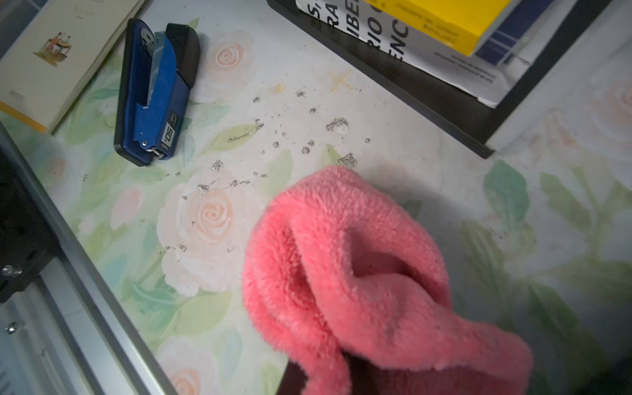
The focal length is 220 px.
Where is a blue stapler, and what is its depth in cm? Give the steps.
Location: (159, 73)
Endpoints: (148, 164), (164, 32)
Span in pixels = √((164 - 148)² + (164 - 32)²) = 133 px
True span ≈ 13.0 cm
Depth = focal length × true span / span in pixels = 220 × 13.0 / 133 = 21.5 cm
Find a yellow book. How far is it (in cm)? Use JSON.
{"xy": [461, 22], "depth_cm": 10.4}
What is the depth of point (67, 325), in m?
0.205
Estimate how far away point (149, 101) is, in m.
0.217
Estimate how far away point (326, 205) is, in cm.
7.0
